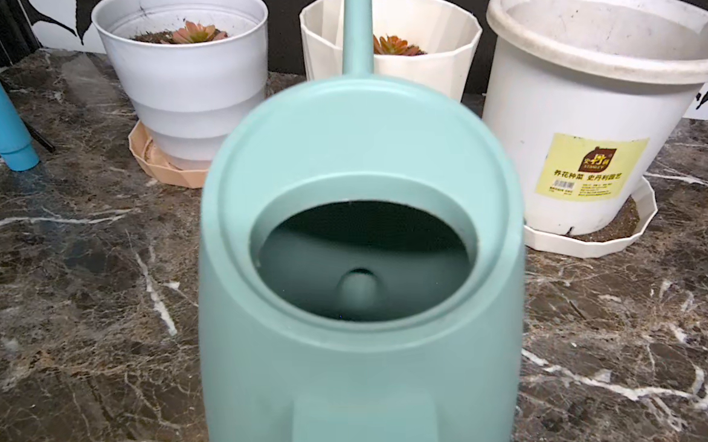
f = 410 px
Pixel x=580, y=91 is less than 10 cm from camera, true?

No.

Which sits further from the lens, pixel x=683, y=259 or the ribbed cream pot at pixel x=428, y=71?

Pixel x=683, y=259.

Could you estimate how far pixel x=457, y=145 is from the camera in cm?

~11 cm.

Give an estimate of the distance between pixel x=568, y=83 and the ribbed cream pot at pixel x=428, y=71. (in cm)

~9 cm.

What's the range from the camera to pixel x=139, y=31 in cm?

~36 cm.

Quick one: depth of pixel x=660, y=439 in cm?

~22 cm.

Can you estimate how far pixel x=660, y=439 is from pixel x=683, y=259 in cm?

~17 cm.

